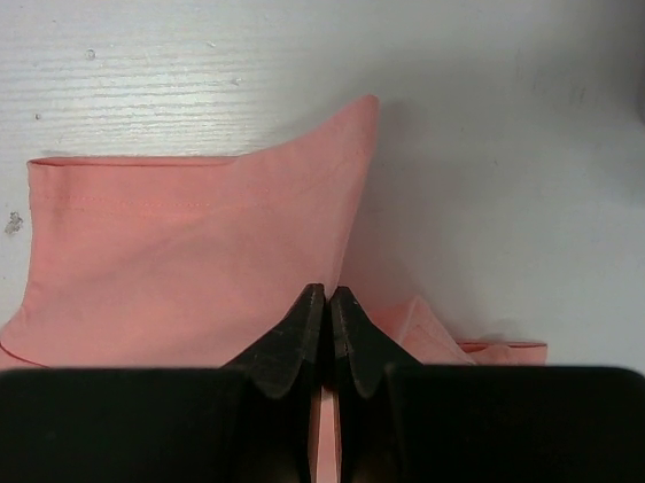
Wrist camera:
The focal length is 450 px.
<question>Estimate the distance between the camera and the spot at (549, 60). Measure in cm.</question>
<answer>About 22.0 cm from the camera.</answer>
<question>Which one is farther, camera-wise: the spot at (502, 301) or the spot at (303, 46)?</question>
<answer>It's the spot at (502, 301).</answer>
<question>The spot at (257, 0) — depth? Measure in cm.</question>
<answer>It's roughly 20.2 cm from the lens.</answer>
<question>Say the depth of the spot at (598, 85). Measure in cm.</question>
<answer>About 22.5 cm from the camera.</answer>
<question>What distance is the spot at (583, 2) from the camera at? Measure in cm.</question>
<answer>21.4 cm.</answer>
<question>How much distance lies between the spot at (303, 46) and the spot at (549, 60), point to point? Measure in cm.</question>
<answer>12.2 cm</answer>
